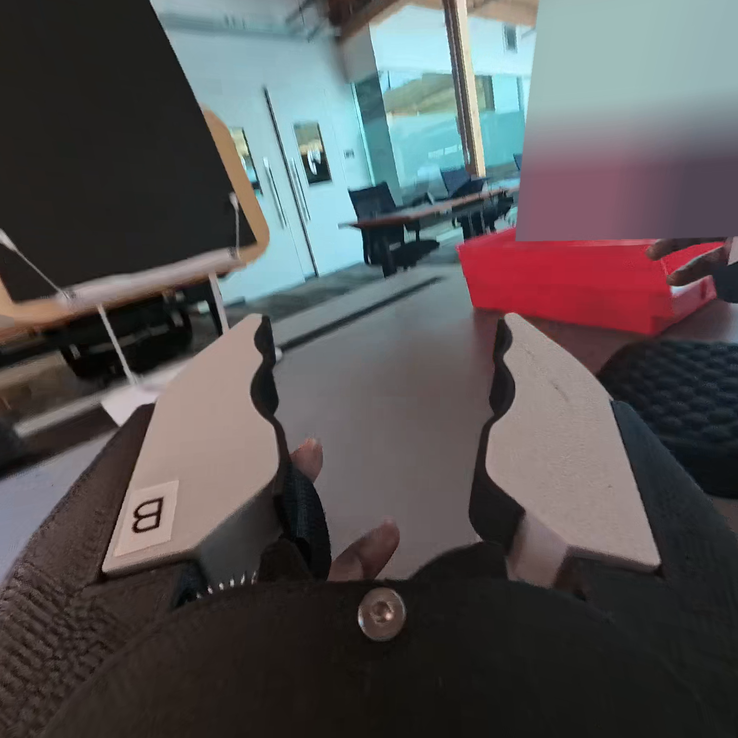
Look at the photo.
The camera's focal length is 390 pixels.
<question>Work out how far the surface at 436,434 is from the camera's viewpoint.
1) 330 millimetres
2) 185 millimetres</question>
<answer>1)</answer>
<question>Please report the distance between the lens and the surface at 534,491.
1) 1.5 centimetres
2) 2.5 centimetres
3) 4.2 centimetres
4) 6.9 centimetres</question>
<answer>4)</answer>
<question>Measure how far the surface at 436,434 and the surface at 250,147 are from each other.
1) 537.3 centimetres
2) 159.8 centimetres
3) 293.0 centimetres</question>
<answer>1)</answer>
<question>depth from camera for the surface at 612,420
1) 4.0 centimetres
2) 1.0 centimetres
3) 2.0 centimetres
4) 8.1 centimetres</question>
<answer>4)</answer>
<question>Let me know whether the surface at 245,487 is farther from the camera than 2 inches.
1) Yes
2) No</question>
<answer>1)</answer>
